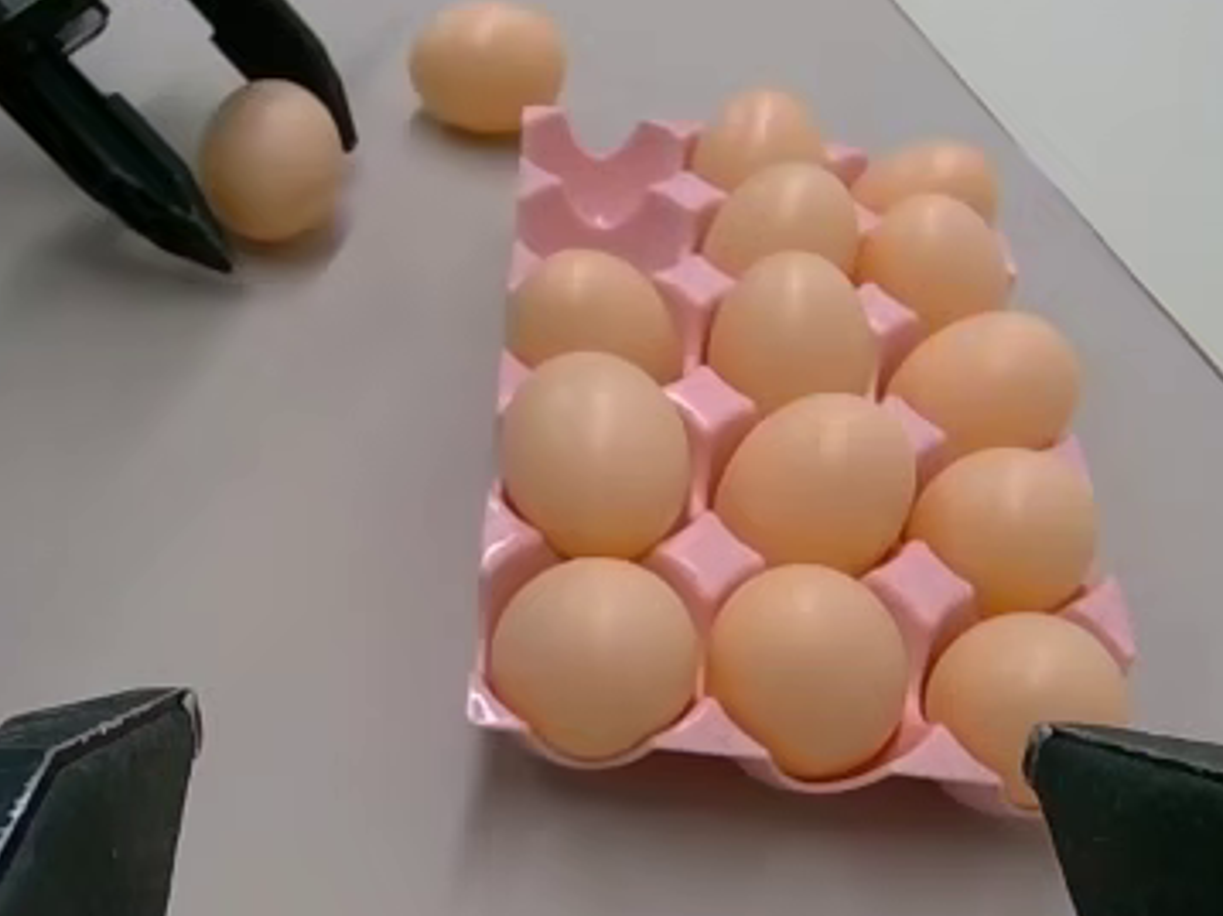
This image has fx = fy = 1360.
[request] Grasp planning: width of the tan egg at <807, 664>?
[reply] 0.041 meters
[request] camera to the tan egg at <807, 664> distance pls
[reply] 0.252 meters
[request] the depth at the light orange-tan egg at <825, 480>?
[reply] 0.280 meters
